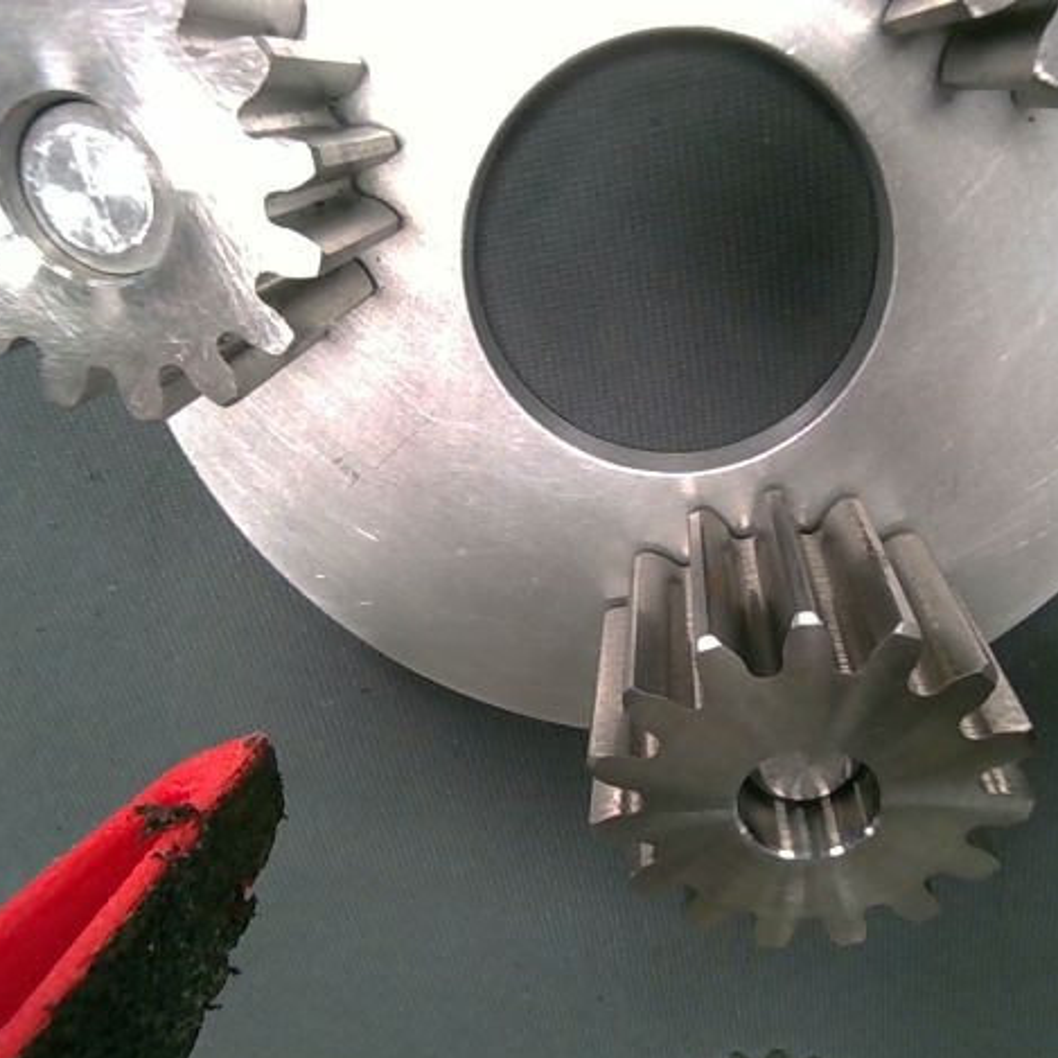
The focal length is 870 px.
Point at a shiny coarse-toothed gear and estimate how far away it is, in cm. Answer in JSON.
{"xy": [810, 727], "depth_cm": 9.2}
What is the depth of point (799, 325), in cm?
11.0
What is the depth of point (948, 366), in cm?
10.7
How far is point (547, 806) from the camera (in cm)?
14.8
